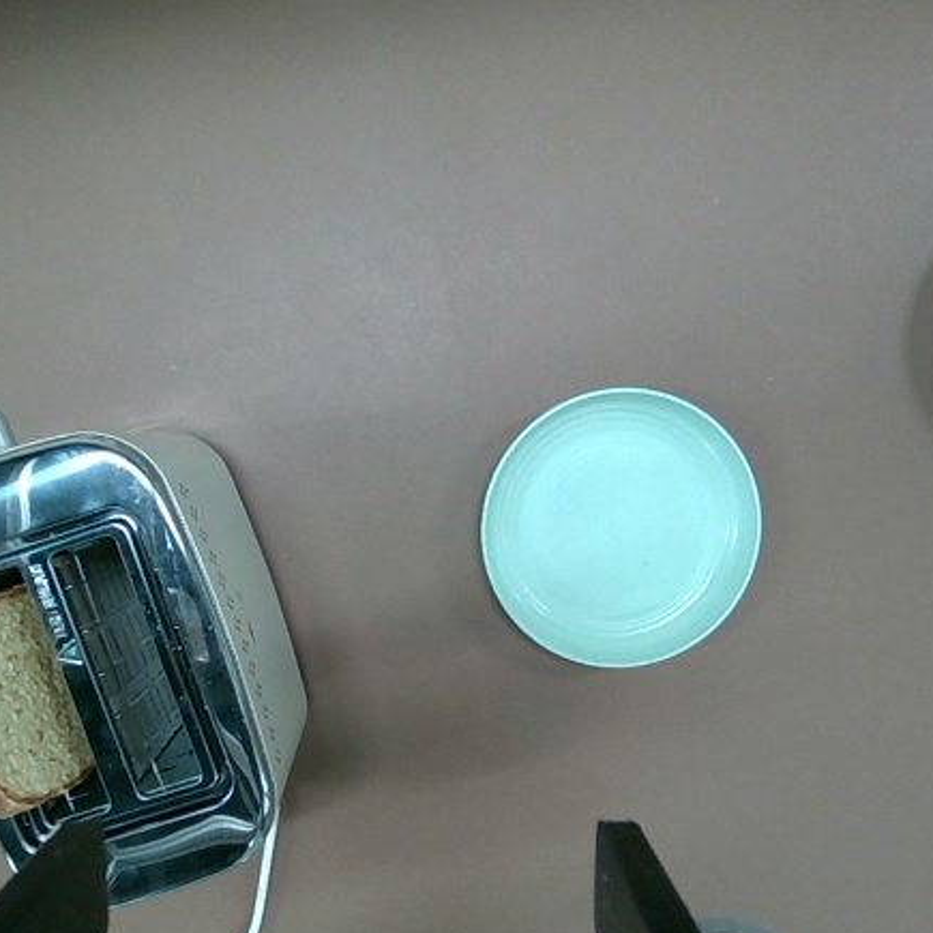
How wide does the pale green plate measure? 19.9 centimeters.
The pale green plate and the toaster: which one is nearer to the camera? The toaster.
Tell me the distance from the viewpoint to the slice at column 1, row 717. 40.3 centimeters.
